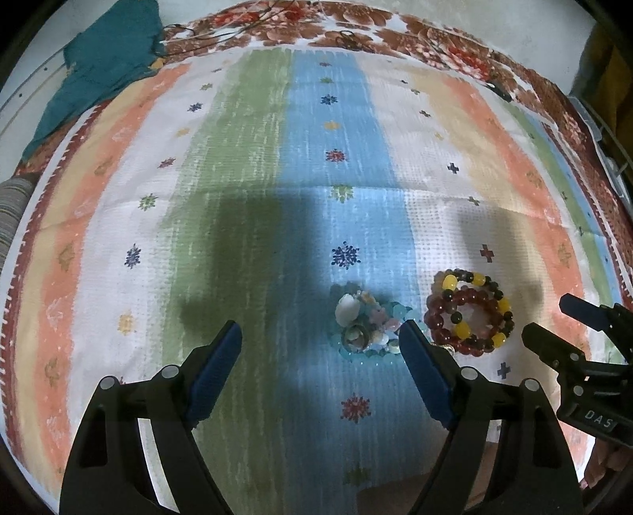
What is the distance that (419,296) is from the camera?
0.593ft

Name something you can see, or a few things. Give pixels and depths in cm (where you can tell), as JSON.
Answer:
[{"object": "teal cloth", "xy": [103, 71]}, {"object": "floral sheet", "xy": [415, 44]}, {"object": "striped cloth", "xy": [277, 178], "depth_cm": 21.5}]

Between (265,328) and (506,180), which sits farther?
(506,180)

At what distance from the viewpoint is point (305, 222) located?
0.20m

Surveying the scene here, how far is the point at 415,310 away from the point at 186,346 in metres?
0.17

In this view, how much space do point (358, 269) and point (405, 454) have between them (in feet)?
0.51

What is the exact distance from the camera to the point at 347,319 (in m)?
0.16

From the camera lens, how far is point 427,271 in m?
0.19

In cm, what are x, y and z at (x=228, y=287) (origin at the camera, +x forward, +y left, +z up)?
(17.2, 6.8, -1.9)

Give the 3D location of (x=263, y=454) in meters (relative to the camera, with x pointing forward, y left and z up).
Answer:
(0.124, 0.039, -0.131)

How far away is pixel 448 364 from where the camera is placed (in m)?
0.08

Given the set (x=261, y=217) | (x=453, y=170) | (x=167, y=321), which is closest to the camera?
(x=167, y=321)

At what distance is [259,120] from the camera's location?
250 millimetres

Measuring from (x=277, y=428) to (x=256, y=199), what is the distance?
182 mm

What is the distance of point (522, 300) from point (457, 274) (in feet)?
0.31

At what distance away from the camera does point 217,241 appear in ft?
0.61

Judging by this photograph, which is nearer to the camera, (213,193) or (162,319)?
(162,319)

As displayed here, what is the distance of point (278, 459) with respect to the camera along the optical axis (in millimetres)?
124
